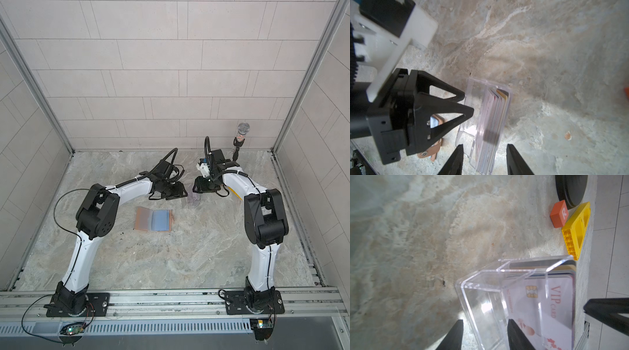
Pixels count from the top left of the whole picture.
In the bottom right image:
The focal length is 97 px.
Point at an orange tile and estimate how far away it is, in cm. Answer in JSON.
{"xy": [559, 214], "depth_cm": 17.4}
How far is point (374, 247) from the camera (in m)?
0.06
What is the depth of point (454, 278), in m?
0.09
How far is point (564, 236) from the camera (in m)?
0.22
